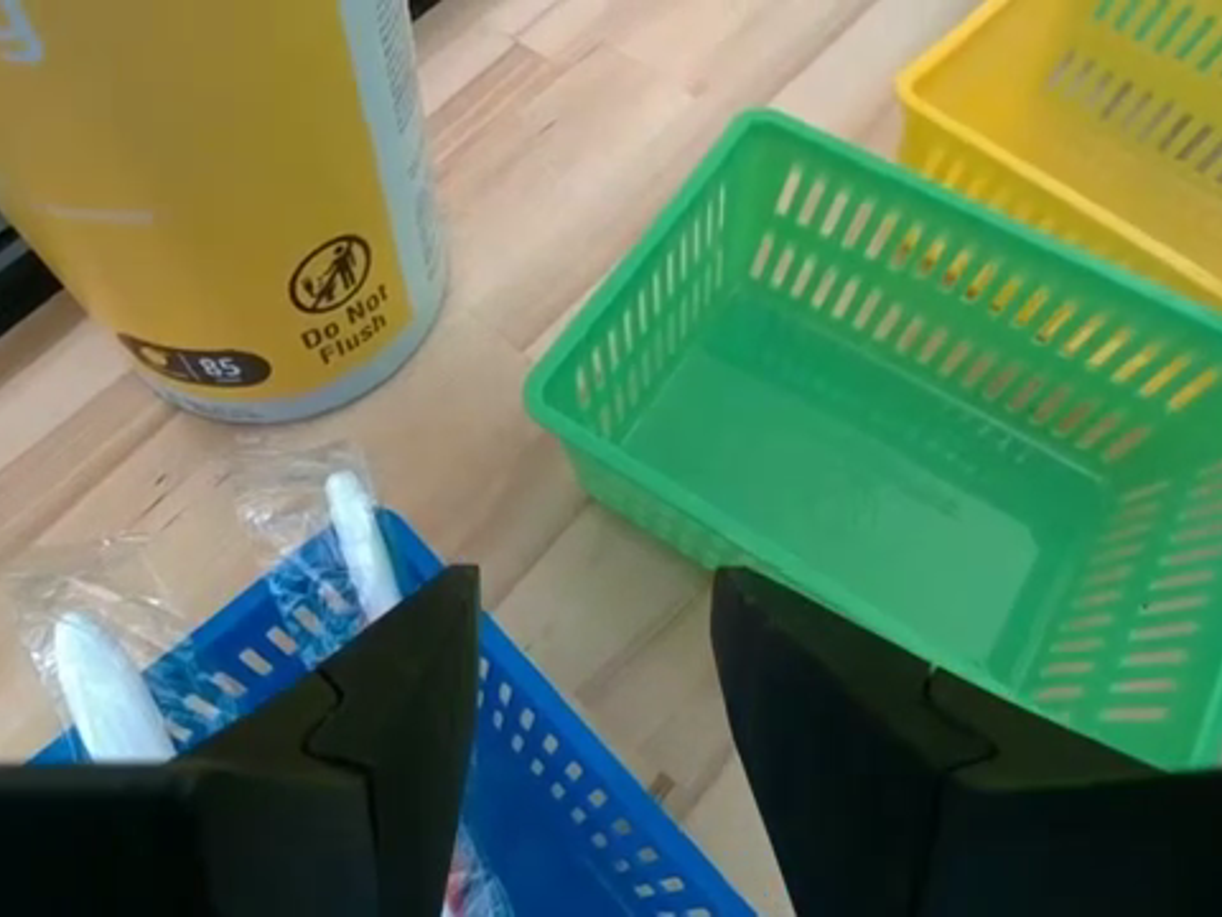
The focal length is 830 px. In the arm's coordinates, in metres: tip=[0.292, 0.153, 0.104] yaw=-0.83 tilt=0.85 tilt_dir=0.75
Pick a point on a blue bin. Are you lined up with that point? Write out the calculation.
Blue bin: at (584, 849)
Going straight down, the gripper lands at: (585, 702)
Gap right in the image ≈ 0.001 m
Gap up in the image ≈ -0.023 m
Image right, in the arm's axes = (cos(yaw), sin(yaw)) = (cos(-0.83), sin(-0.83)) = (0.675, -0.738)
Image up, in the arm's axes = (-sin(yaw), cos(yaw)) = (0.738, 0.675)
Move = gap right × image right + gap up × image up = 0.001 × (0.675, -0.738) + (-0.023) × (0.738, 0.675) = (-0.016, -0.016) m
New position = tip + move = (0.292, 0.153) + (-0.016, -0.016) = (0.276, 0.137) m
Length of the move = √((-0.016)² + (-0.016)²) = 0.023 m
Lined up (within 0.02 m)? 0.023 ≥ 0.02, so no
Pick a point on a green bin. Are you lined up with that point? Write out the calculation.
Green bin: at (912, 416)
Going straight down, the gripper lands at: (585, 702)
Gap right in the image ≈ 0.102 m
Gap up in the image ≈ 0.092 m
Image right, in the arm's axes = (cos(yaw), sin(yaw)) = (cos(-0.83), sin(-0.83)) = (0.675, -0.738)
Image up, in the arm's axes = (-sin(yaw), cos(yaw)) = (0.738, 0.675)
Move = gap right × image right + gap up × image up = 0.102 × (0.675, -0.738) + 0.092 × (0.738, 0.675) = (0.137, -0.013) m
New position = tip + move = (0.292, 0.153) + (0.137, -0.013) = (0.429, 0.140) m
Length of the move = √(0.137² + (-0.013)²) = 0.138 m
Lined up (within 0.02 m)? 0.138 ≥ 0.02, so no
